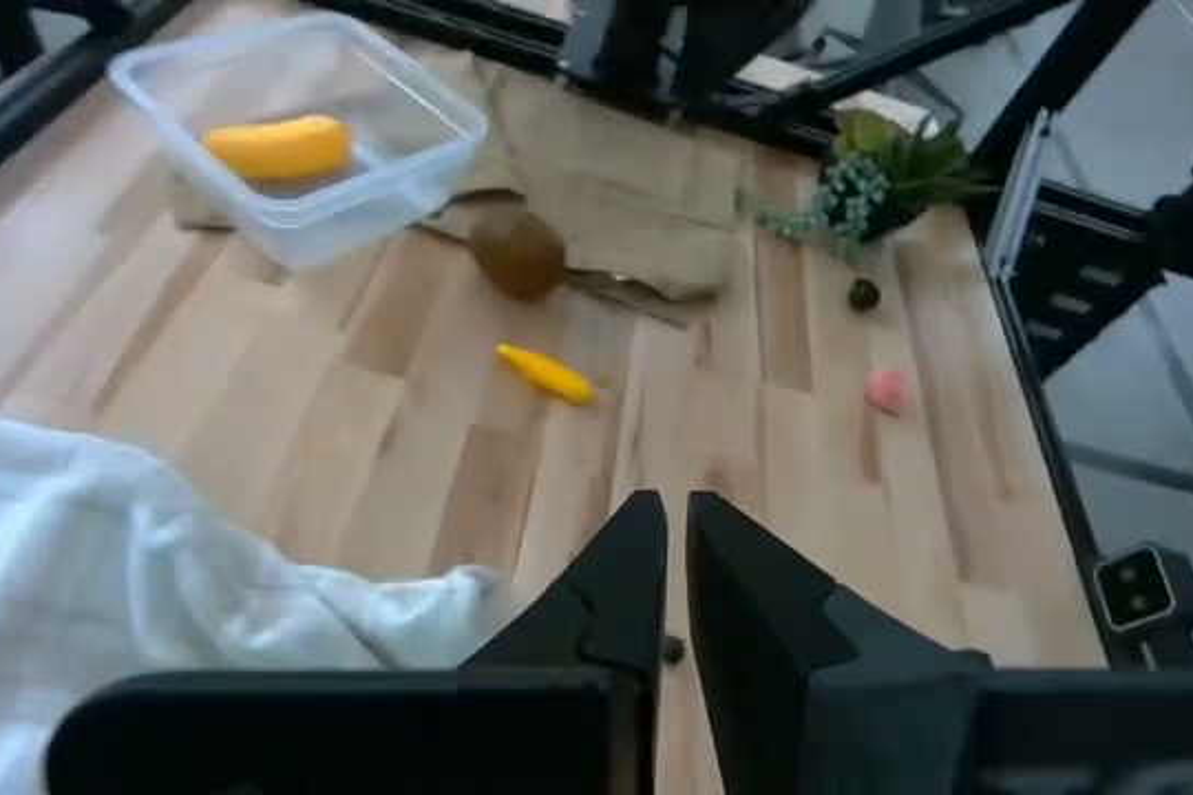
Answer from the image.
Judging by the image, how wide do you think the brown kiwi-like ball is in centimeters? Roughly is fine. -> 7cm
Depth of the white checked cloth from the viewer in centimeters? Roughly is fine. -> 27cm
The brown kiwi-like ball is how far from the camera in centimeters? Roughly is fine. -> 46cm
How long would a straight line from the white checked cloth at (89, 584) to the yellow toy banana at (544, 372) be in centimeters? Roughly is fine. -> 25cm
